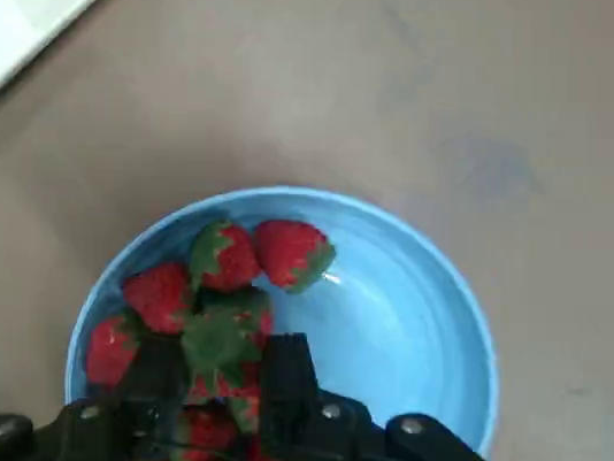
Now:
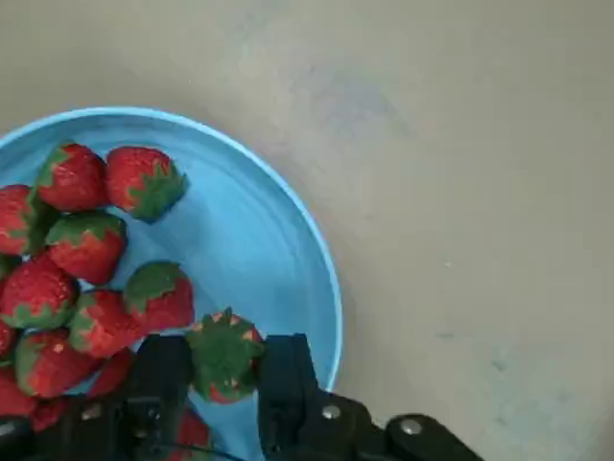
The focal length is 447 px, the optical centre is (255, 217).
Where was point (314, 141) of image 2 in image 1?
[454, 208]
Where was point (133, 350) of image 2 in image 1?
hidden
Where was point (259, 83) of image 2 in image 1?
[400, 151]
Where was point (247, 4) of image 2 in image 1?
[390, 73]
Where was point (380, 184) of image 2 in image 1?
[518, 248]
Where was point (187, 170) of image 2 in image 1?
[331, 241]
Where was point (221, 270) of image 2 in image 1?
[360, 336]
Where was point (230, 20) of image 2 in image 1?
[372, 90]
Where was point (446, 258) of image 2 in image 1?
[584, 319]
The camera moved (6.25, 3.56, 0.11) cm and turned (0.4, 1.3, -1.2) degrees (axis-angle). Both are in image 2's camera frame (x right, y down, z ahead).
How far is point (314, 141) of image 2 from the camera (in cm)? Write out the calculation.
In image 1: (454, 208)
Lens distortion: small
Corrected for the turn = (454, 208) rotated by (-0.4, -1.3, 1.2) degrees = (442, 215)
Disparity in x = 442 - 314 = 128 px
Pixels from centre = 442 - 255 = 187 px
Depth = (focal length × move right - pixels from centre × move ahead) / disparity = (447 × 6.25 - 187 × 0.11) / 128 = (2793.75 - 20.57) / 128 = 2773.18 / 128 = 21.7 cm
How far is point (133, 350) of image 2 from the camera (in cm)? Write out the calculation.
In image 1: hidden, so can't triangulate
Estimated depth ≈ 21.9 cm
